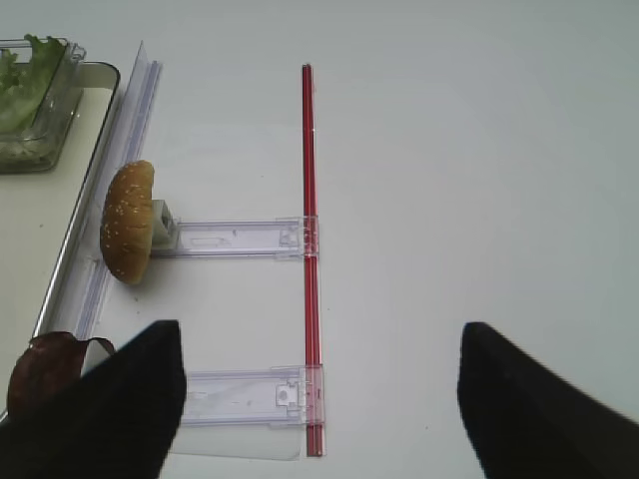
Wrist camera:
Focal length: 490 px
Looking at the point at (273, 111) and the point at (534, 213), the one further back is the point at (273, 111).
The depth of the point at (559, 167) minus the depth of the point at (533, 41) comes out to -11.4cm.
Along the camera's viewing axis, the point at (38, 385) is 27.8cm out.
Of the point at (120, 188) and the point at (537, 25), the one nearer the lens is the point at (120, 188).
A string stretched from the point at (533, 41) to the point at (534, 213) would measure 25.7cm.
